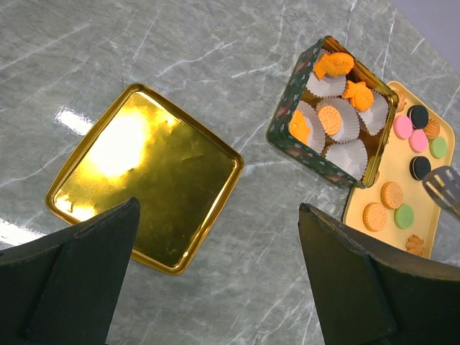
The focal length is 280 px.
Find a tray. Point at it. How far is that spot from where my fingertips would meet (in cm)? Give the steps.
Where the fingertips would meet: pixel (217, 207), depth ≈ 14.9 cm
Tray: pixel (147, 151), depth ≈ 34.1 cm
Ahead = object depth - fingertip depth = 34.1 - 14.9 = 19.2 cm
Right of the fingertips ≈ -9.3 cm
Down from the fingertips ≈ -4.6 cm
Distance = √(ahead² + right² + down²) = √(19.2² + (-9.3)² + (-4.6)²) = 21.8 cm
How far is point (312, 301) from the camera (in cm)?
42.4
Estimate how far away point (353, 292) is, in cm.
8.3
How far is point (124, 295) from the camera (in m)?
0.323
